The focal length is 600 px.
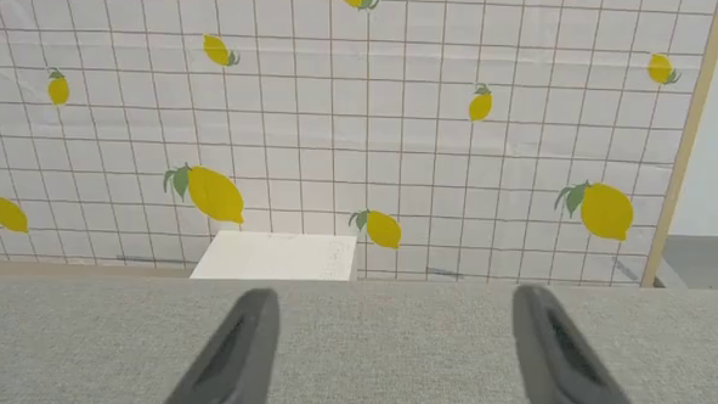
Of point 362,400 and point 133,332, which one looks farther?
point 133,332

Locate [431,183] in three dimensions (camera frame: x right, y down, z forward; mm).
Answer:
(98, -26, 829)

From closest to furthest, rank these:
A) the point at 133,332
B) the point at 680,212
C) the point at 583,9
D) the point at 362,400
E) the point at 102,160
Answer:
the point at 362,400, the point at 133,332, the point at 583,9, the point at 102,160, the point at 680,212

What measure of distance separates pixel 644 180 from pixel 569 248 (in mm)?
135

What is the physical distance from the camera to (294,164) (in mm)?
832

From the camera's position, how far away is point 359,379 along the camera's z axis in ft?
0.971

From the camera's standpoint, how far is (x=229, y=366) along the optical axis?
0.293ft

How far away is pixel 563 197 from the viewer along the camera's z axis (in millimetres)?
823

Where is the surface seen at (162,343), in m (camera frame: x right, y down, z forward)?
(-0.109, 0.078, 0.327)

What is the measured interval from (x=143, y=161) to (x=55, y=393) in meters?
0.596

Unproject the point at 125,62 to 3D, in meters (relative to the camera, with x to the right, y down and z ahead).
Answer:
(-0.298, -0.176, 0.789)

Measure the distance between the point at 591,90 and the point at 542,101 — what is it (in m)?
0.060

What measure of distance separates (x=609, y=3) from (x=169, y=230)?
0.656 meters

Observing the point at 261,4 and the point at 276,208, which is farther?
the point at 276,208

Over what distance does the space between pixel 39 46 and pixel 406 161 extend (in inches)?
19.34

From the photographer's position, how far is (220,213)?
87.1 cm

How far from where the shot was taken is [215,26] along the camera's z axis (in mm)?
763

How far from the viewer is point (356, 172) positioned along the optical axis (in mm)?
831

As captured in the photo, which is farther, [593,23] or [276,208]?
[276,208]

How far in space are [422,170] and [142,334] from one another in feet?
1.780

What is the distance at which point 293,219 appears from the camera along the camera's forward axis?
2.850 ft

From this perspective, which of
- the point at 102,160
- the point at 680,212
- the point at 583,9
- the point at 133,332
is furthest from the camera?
the point at 680,212

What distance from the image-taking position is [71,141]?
0.840m
